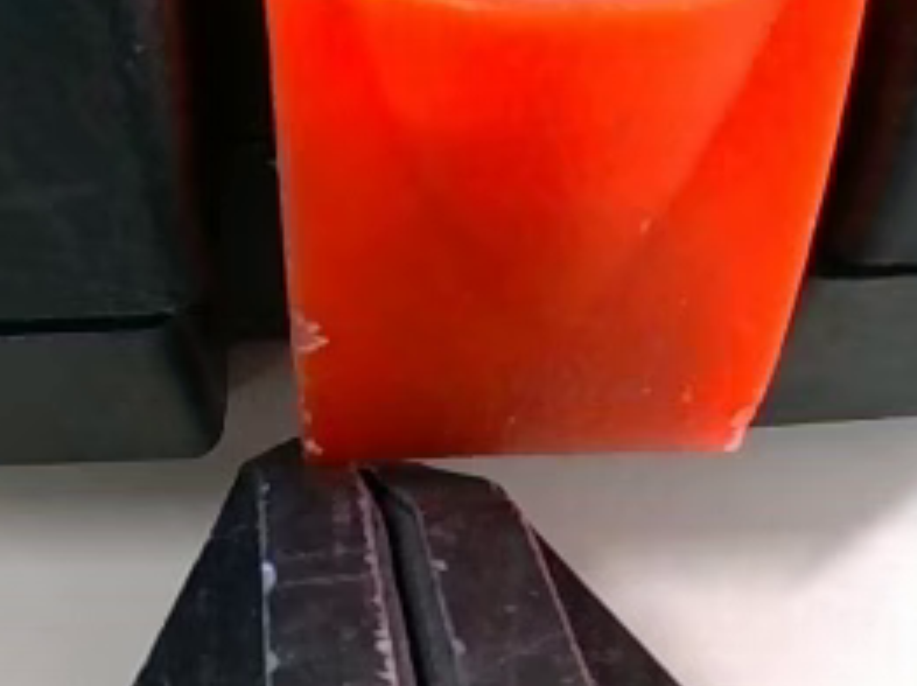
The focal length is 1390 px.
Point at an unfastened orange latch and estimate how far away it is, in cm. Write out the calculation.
Pixel: (558, 197)
Opposite edges: (277, 168), (833, 141)
Size in pixels = sqrt((833 - 277)**2 + (168 - 141)**2) = 557 px
Actual size ~ 2.7 cm
Distance from the camera = focal length * actual size / size in pixels = 1390 * 2.7 / 557 = 6.7 cm
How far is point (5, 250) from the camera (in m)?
0.074
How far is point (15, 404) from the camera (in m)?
0.093
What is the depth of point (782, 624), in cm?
9.7
